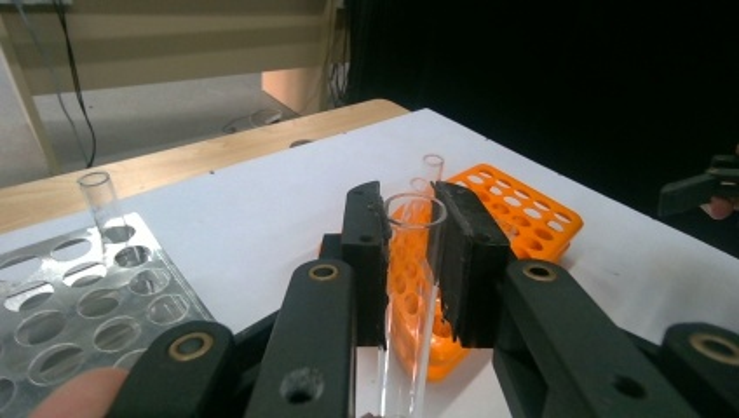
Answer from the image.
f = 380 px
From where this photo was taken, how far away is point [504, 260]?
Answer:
Roughly 7.9 cm
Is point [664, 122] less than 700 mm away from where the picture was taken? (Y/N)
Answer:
N
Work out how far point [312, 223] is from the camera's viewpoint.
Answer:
Roughly 37.5 cm
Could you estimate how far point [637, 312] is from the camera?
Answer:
Roughly 34.3 cm
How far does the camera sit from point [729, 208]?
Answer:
Roughly 27.9 cm
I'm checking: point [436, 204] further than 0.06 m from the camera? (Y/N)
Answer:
Y
